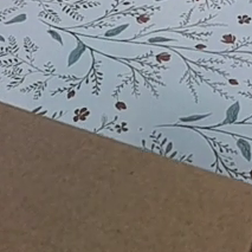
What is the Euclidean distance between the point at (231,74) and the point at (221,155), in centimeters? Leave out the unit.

9.6

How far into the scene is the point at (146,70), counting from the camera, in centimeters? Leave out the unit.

41.1

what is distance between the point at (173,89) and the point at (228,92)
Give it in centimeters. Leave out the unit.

5.4

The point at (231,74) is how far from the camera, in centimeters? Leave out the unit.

38.6

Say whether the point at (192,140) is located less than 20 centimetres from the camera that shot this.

No

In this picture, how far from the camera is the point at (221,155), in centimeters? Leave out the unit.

33.2

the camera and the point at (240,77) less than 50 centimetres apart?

Yes

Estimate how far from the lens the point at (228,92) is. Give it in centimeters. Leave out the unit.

37.2

